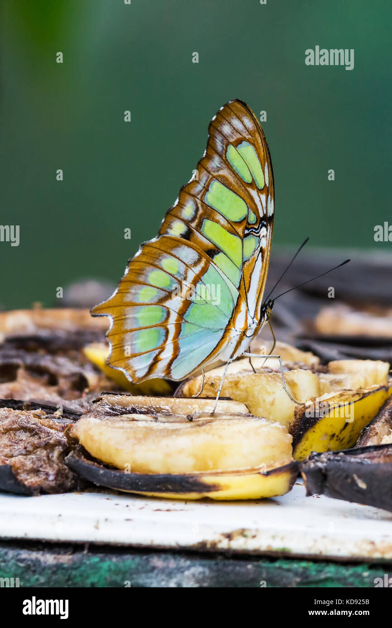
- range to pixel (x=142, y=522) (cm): 14
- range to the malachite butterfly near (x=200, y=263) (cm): 19
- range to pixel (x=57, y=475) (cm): 15
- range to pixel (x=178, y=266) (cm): 19
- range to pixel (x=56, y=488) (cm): 15
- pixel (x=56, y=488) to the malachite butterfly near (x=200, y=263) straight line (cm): 7
